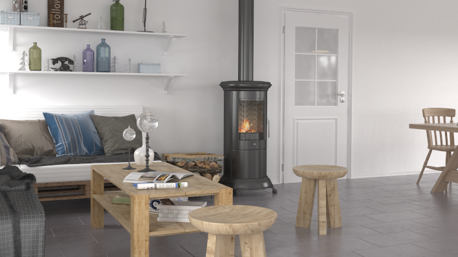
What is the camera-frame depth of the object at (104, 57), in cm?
565.2
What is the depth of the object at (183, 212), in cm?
359.1
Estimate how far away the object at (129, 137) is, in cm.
431.4
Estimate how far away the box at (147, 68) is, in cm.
588.7
